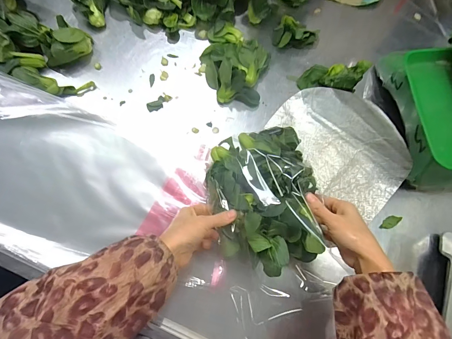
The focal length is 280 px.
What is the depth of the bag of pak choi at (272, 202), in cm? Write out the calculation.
Endpoints: (240, 133), (279, 276)
True span ≈ 22.2 cm
Span in the image = √((279 − 240)² + (276 − 133)²) = 148 px
Depth = focal length × true span ÷ span in the image = 280 × 22.2 ÷ 148 = 42.0 cm
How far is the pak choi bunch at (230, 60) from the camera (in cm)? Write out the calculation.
Endpoints: (228, 22), (228, 103)
True span ≈ 16.2 cm
Span in the image = 103 − 22 = 81 px
Depth = focal length × true span ÷ span in the image = 280 × 16.2 ÷ 81 = 56.0 cm
